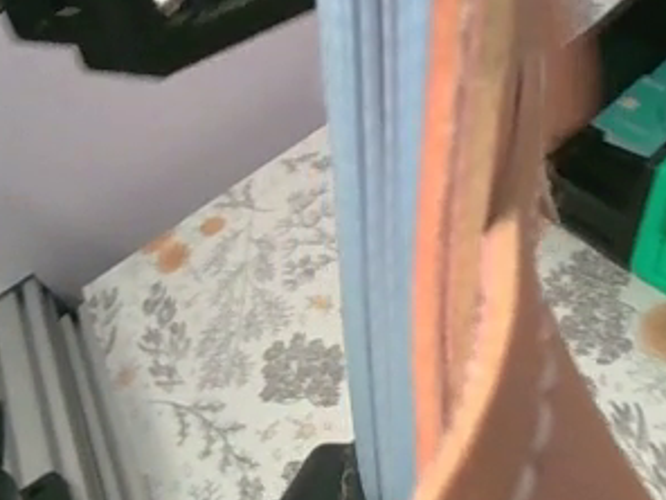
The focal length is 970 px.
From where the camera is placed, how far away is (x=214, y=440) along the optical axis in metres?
0.64

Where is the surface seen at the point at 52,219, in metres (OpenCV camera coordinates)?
(-0.223, -0.027, 0.802)

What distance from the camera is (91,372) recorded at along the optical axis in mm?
732

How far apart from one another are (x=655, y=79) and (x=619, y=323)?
0.18 m

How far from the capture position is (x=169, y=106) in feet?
2.56

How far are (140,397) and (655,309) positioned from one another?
355mm

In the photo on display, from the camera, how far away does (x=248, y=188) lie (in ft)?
2.59

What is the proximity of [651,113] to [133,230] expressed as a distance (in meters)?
0.44

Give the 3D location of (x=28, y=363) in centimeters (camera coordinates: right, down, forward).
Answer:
(-22.8, 8.3, 76.5)

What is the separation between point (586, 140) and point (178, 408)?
1.078ft

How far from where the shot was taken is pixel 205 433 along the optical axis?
647mm

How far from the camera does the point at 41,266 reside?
2.698 ft

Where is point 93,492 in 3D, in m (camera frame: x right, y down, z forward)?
(-0.152, 0.154, 0.658)

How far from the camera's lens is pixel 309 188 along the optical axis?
0.76 meters

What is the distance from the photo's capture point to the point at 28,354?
77.0 cm

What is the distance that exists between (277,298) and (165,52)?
50.4 cm

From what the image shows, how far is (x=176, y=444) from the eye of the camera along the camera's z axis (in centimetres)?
65.2
